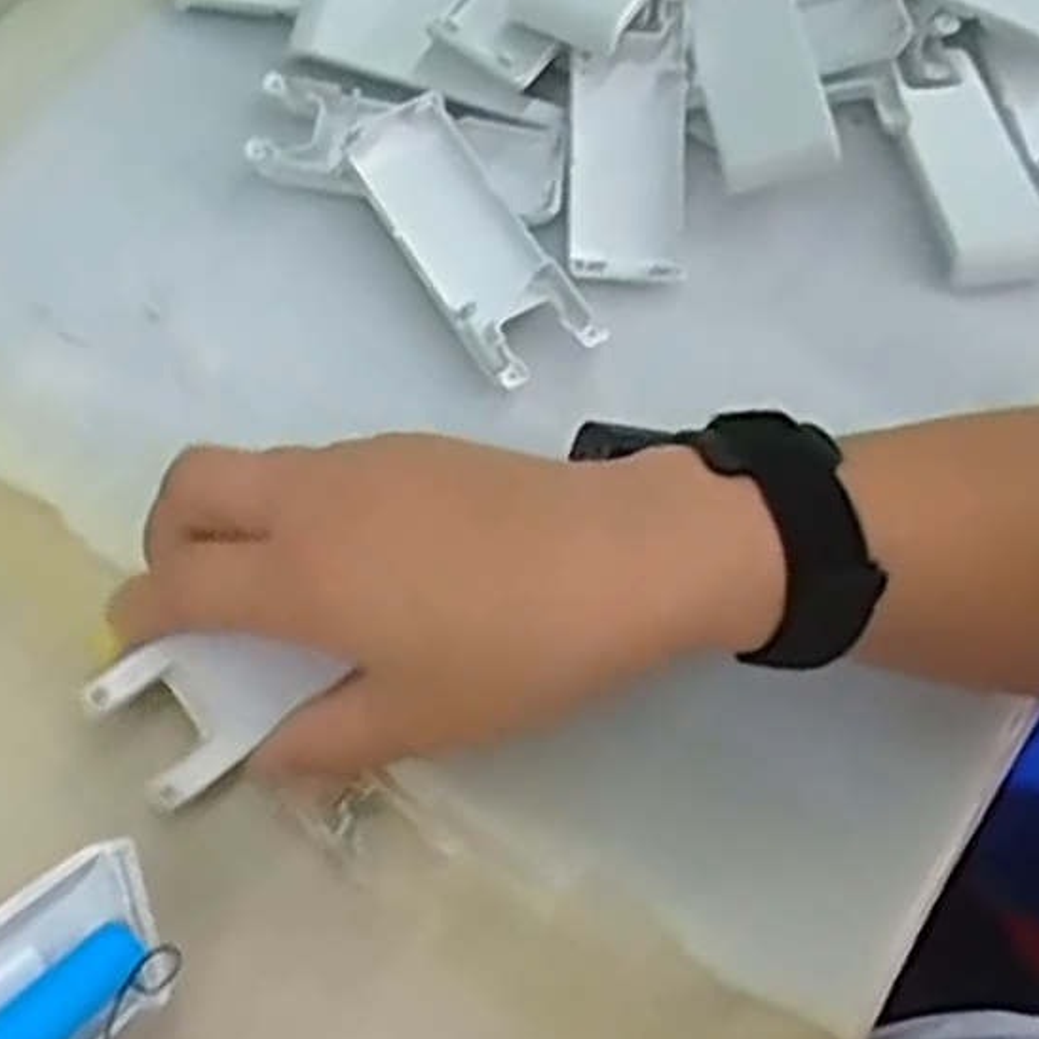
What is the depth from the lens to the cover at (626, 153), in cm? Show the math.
Opposite edges: (634, 28), (629, 284)
True size across the view ≈ 8.6 cm
Apparent size = √((634 − 629)² + (284 − 28)²) = 256 px
Focal length ≈ 1500 px
Distance from the camera = focal length × true size / apparent size = 1500 × 8.6 / 256 = 50.4 cm
